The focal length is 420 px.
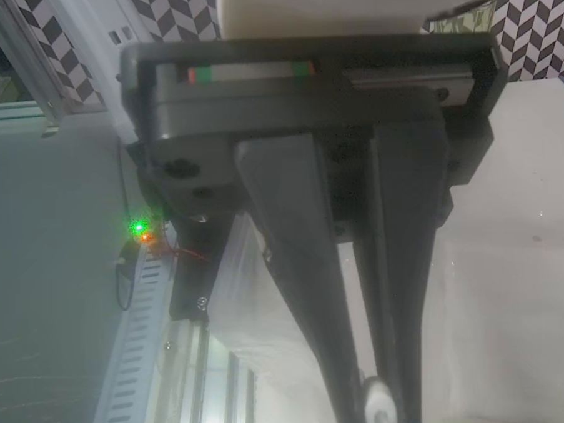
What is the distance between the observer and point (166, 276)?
0.476 meters

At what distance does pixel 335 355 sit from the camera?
10.2 cm

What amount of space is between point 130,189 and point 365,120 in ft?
1.718

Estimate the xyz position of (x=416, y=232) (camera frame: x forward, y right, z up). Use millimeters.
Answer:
(104, 35, -5)

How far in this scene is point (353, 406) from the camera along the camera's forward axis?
102 mm

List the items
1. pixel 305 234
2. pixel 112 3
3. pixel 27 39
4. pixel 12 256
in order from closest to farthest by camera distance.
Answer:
pixel 305 234 < pixel 112 3 < pixel 12 256 < pixel 27 39

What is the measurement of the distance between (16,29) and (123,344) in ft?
1.529

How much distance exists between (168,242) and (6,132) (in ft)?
1.212

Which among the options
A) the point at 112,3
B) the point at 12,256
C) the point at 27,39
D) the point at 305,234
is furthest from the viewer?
the point at 27,39

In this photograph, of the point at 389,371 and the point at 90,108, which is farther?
the point at 90,108

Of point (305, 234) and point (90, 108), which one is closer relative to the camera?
point (305, 234)

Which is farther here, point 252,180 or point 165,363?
point 165,363

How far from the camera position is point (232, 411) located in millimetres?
363

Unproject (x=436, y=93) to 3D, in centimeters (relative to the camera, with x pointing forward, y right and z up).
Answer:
(11.9, 4.5, 3.1)

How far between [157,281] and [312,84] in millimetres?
403

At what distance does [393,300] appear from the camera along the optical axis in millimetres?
104

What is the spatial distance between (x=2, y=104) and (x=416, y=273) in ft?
2.679

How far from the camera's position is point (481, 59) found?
11.3 cm

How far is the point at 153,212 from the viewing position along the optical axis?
532 mm

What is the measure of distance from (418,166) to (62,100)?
2.419 feet

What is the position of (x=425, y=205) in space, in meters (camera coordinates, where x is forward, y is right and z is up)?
(0.105, 0.038, 0.001)

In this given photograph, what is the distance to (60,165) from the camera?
0.642m

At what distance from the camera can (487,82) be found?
0.380 feet
